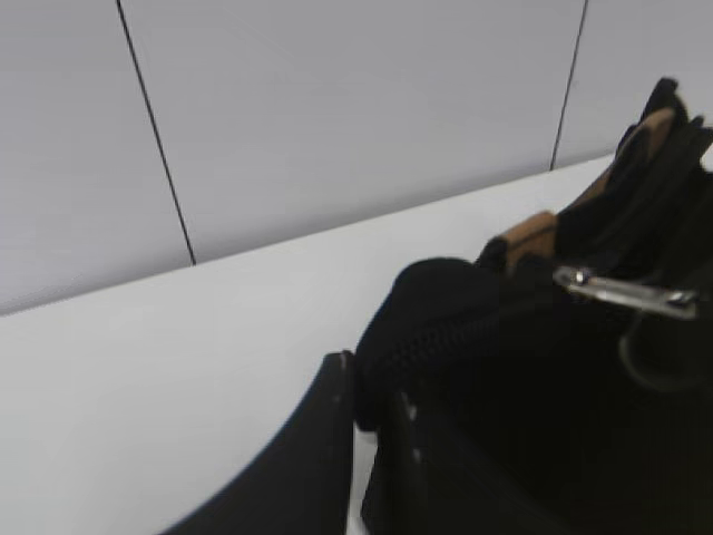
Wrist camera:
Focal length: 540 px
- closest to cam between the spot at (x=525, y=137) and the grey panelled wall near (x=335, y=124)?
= grey panelled wall near (x=335, y=124)
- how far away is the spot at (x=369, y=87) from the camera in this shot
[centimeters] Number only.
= 48.0
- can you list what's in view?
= there's a black fabric item with tan patches and a shiny metal piece, a white surface, and a grey panelled wall.
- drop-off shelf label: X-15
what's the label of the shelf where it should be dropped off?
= the drop-off shelf label is X-15.
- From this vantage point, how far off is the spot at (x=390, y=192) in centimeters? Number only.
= 56.4
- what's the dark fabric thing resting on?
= a white surface
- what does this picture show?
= a close, slightly blurry view of a black bag-like item with a zip and a metal fitting, on a white surface in front of a pale grey wall.
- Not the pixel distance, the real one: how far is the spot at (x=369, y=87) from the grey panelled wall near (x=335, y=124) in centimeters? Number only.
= 4.3
